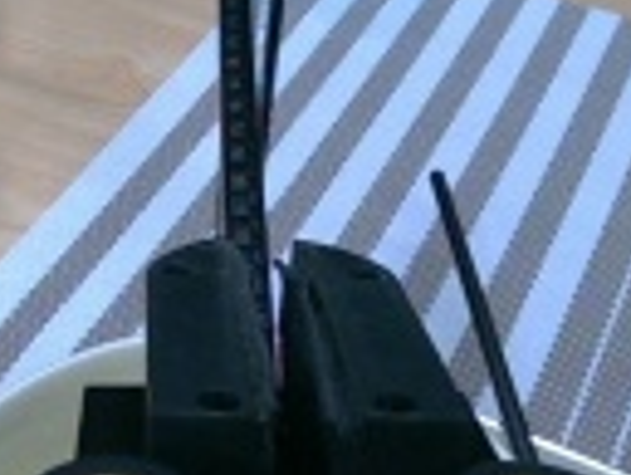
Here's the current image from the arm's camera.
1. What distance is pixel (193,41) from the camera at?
The depth is 38.5 cm.
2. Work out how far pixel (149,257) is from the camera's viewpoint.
Somewhere near 31.1 cm.
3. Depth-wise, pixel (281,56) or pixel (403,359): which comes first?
That would be pixel (403,359).
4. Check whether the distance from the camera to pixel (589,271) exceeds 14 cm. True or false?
True.
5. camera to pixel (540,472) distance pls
7.7 cm, roughly.
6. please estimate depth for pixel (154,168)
That's 33.7 cm.
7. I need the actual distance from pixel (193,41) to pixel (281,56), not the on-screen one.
I get 3.2 cm.
